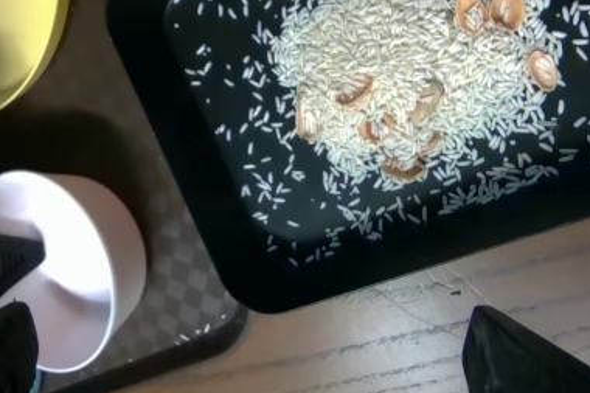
Input: How far is the brown tray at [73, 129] from where the picture was taken?
Output: In camera coordinates, the brown tray has a depth of 323 mm.
Input: How far ahead of the fingertips is the white bowl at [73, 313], measured along the gripper's pointing direction?
Output: Only counting the approach direction, the white bowl is forward of the fingertip plane by 188 mm.
Input: How much lateral travel brings the tool tip in line with the white bowl?
Output: The left-right offset of the white bowl with respect to the end effector is 114 mm left.
Input: How far do the fingertips need to slide left or right to match up with the brown tray?
Output: Measured sideways from the fingers, the position of the brown tray is 111 mm left.
